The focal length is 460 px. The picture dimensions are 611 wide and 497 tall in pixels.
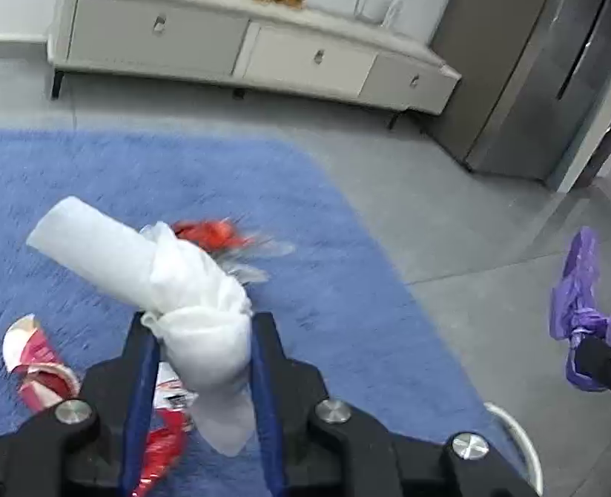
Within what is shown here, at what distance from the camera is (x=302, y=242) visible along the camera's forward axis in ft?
1.442

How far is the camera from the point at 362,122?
6.810ft

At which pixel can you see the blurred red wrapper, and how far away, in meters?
(211, 235), 0.316 meters

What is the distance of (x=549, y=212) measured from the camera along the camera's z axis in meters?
2.396

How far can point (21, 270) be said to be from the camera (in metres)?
0.284

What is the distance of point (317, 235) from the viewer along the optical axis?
1.503 ft

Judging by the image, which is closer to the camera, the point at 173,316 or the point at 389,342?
the point at 173,316

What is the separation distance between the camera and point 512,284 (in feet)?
5.205

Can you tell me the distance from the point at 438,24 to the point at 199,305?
2.488 m

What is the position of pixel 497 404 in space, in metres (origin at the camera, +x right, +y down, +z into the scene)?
(0.528, 0.414, 1.092)

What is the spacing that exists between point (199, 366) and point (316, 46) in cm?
168.7

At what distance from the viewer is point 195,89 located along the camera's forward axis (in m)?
1.654

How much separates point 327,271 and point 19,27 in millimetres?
1517

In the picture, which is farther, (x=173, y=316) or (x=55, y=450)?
(x=173, y=316)

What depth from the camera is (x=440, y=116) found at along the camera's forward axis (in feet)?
7.402

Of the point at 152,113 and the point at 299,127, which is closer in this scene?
the point at 152,113

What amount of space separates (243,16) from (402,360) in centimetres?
134.5

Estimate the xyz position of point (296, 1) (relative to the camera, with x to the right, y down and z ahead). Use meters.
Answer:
(0.004, -0.936, 1.572)
